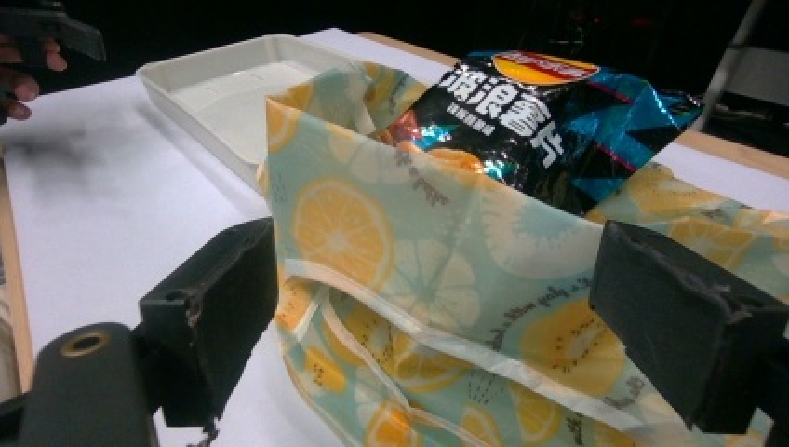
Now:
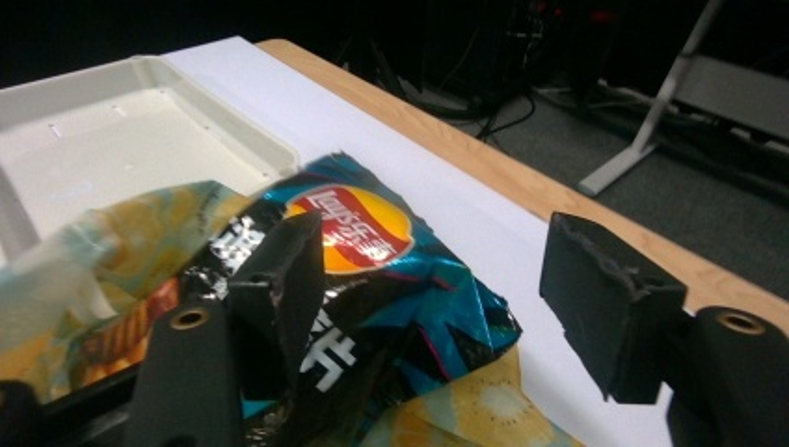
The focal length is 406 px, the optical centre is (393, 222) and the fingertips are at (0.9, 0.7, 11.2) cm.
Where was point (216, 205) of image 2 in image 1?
[403, 92]
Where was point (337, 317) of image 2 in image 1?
[554, 112]
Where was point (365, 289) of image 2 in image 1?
[572, 93]
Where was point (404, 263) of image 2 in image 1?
[598, 77]
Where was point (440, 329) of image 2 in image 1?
[620, 137]
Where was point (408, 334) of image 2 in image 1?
[590, 151]
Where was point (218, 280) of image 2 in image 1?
[450, 106]
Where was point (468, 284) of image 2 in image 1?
[647, 94]
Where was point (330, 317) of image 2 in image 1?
[550, 111]
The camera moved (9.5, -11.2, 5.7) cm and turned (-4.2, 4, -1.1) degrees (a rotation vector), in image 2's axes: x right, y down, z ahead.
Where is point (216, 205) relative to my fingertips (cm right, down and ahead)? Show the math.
In image 1: (403, 92)
Lens distortion: small
With the camera's turn undone = (403, 92) rotated by (4.2, -4, 1.1) degrees = (377, 58)
Shift in x = 377 - 216 = 161 px
Pixels from centre = 377 - 393 = -16 px
Depth = (focal length × move right - pixels from centre × move ahead) / shift = (406 × 9.5 - (-16) × 5.7) / 161 = (3857 - (-91.2)) / 161 = 3948.2 / 161 = 24.5 cm
Right of the camera = (x - centre x) × depth / focal length = (216 - 393) × 24.5 / 406 = -10.7 cm
Down from the camera = (y - centre y) × depth / focal length = (205 - 222) × 24.5 / 406 = -1.0 cm
Offset = (right, down, depth) - fingertips = (-10.7, -1.0, 24.5) - (0.9, 0.7, 11.2) = (-11.6, -1.7, 13.3) cm
Would the fingertips close on that exact spot? no
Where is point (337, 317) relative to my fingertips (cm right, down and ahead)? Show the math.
In image 1: (554, 112)
Lens distortion: small
With the camera's turn undone = (554, 112) rotated by (4.2, -4, 1.1) degrees = (528, 85)
Shift in y = 85 - 317 = -232 px
Pixels from centre = 85 - 222 = -137 px
Depth = (focal length × move down - pixels from centre × move ahead) / shift = (406 × (-11.2) - (-137) × 5.7) / (-232) = (-4547.2 - (-780.9)) / (-232) = -3766.3 / (-232) = 16.2 cm
Right of the camera = (x - centre x) × depth / focal length = (337 - 393) × 16.2 / 406 = -2.2 cm
Down from the camera = (y - centre y) × depth / focal length = (317 - 222) × 16.2 / 406 = 3.8 cm
Offset = (right, down, depth) - fingertips = (-2.2, 3.8, 16.2) - (0.9, 0.7, 11.2) = (-3.1, 3.1, 5.0) cm
Would the fingertips close on that exact spot? no
